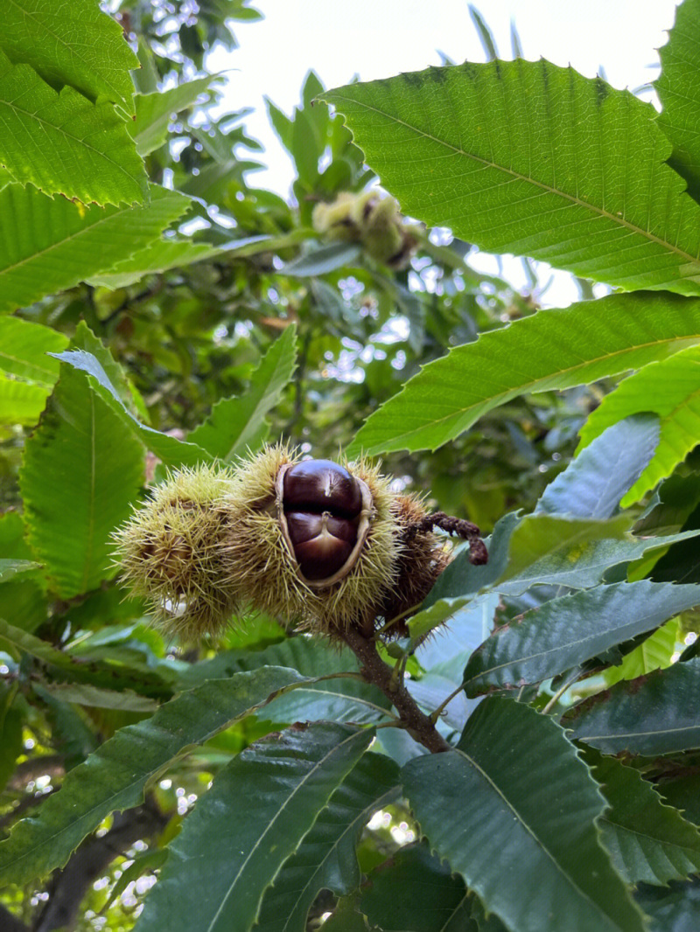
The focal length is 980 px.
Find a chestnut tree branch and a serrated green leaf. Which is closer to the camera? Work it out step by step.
Chestnut tree branch: pixel (394, 691), depth: about 35.3 cm
Serrated green leaf: pixel (78, 485), depth: about 47.4 cm
Compare the depths: 35.3 < 47.4
Closer: chestnut tree branch
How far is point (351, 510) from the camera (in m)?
0.357
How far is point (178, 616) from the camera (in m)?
0.379
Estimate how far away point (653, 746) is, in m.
0.344
